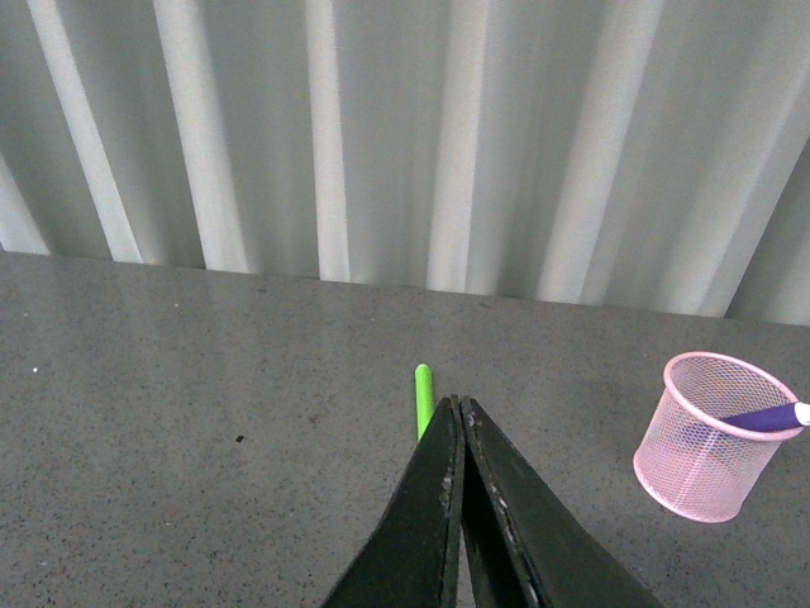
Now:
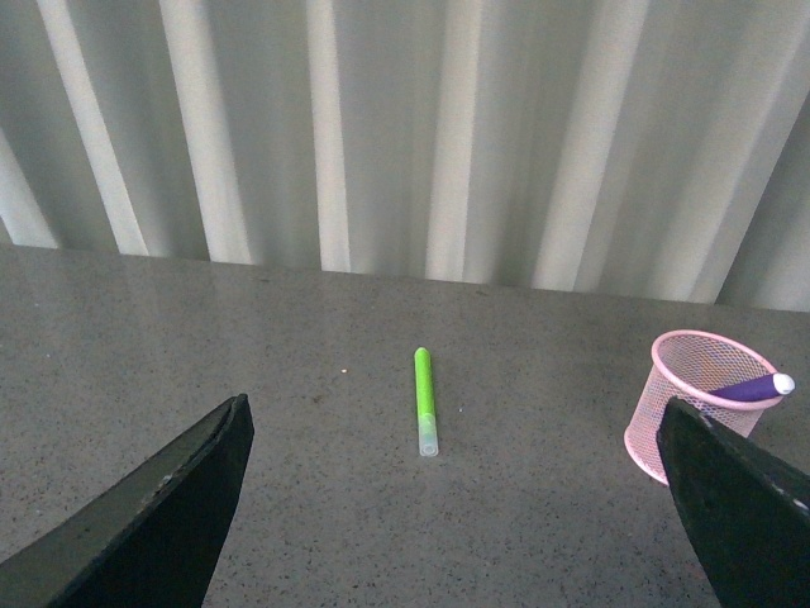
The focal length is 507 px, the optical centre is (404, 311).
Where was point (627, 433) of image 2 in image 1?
[636, 458]
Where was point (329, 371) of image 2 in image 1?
[327, 388]
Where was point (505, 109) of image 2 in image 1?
[511, 117]
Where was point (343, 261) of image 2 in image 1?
[342, 270]
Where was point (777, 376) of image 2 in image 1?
[799, 406]
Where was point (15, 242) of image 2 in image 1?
[6, 248]
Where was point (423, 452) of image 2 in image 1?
hidden
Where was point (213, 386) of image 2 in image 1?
[205, 404]
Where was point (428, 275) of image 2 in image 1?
[429, 285]
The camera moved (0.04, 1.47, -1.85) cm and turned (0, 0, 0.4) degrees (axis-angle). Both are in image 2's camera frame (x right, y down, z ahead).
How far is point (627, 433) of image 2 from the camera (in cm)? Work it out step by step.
Match in image 1: (636, 458)
Lens distortion: small
Corrected for the turn = (636, 458) rotated by (0, 0, -0.4) degrees = (637, 456)
Shift in y = 456 - 433 = 23 px
Pixels from centre = 456 - 311 = 145 px
Depth = (focal length · move down - pixels from centre · move ahead) / shift = (507 · 1.47 - 145 · (-1.85)) / 23 = (745.29 - (-268.25)) / 23 = 1013.54 / 23 = 44.1 cm
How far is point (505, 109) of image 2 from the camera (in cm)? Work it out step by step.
Match in image 1: (511, 117)
Lens distortion: small
Corrected for the turn = (511, 117) rotated by (0, 0, -0.4) degrees = (510, 116)
Shift in y = 116 - 109 = 7 px, too small to triangulate
Depth by eye ≈ 56.7 cm
